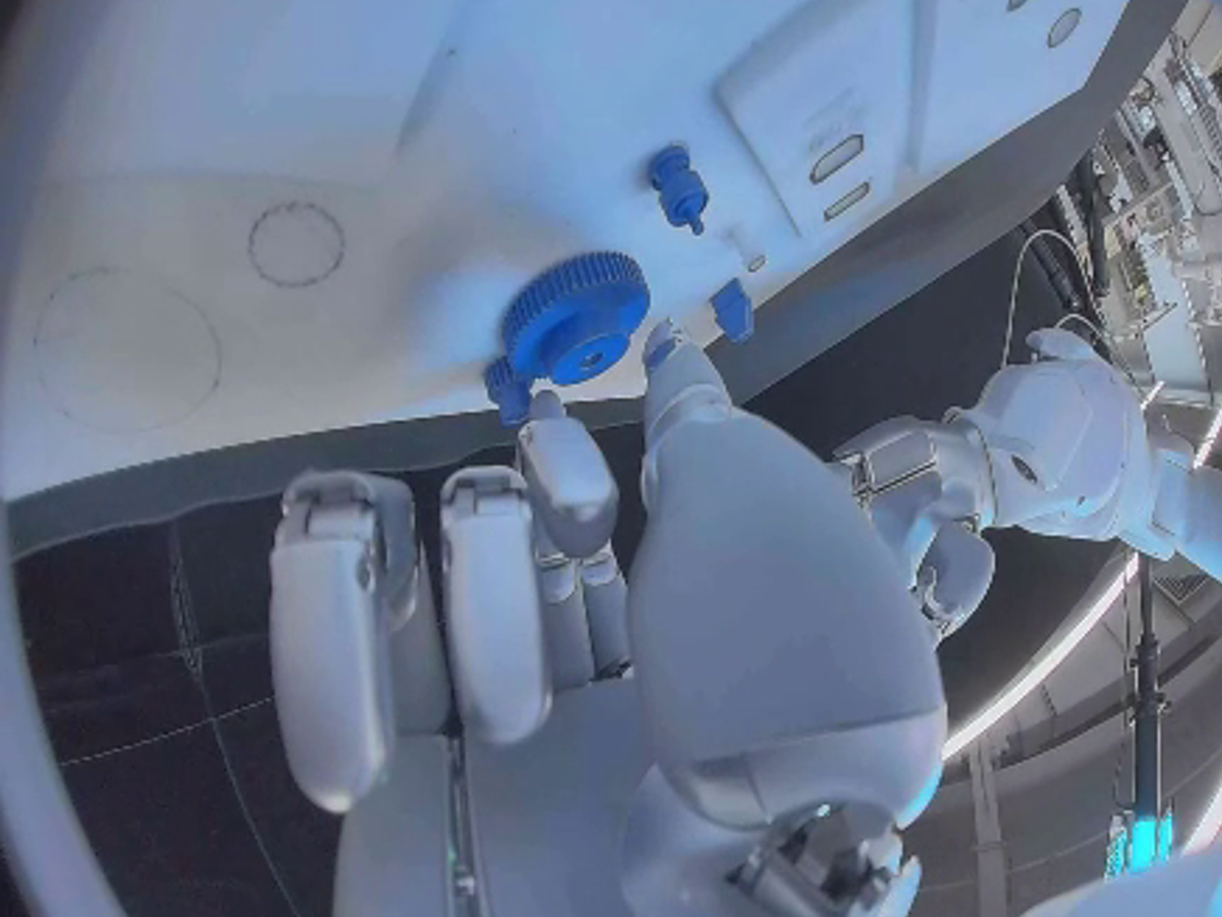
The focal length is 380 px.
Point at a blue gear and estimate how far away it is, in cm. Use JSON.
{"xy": [575, 318], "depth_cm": 13.1}
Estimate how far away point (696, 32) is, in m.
0.067
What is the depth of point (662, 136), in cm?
9.3
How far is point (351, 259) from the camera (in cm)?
7.2
